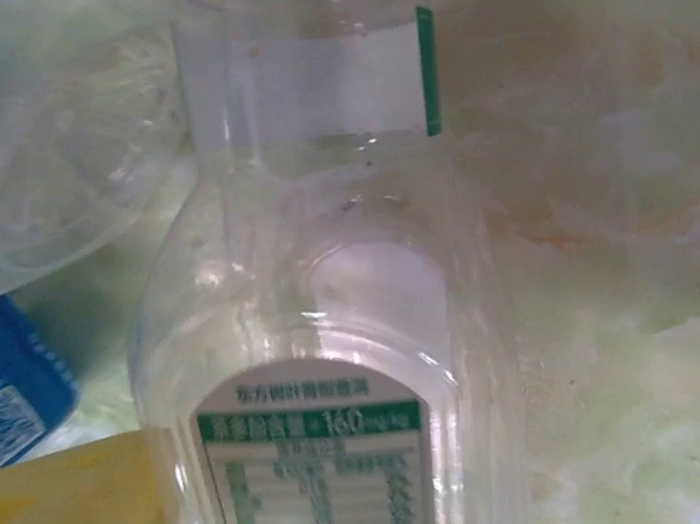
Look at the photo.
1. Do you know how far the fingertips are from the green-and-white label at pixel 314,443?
25mm
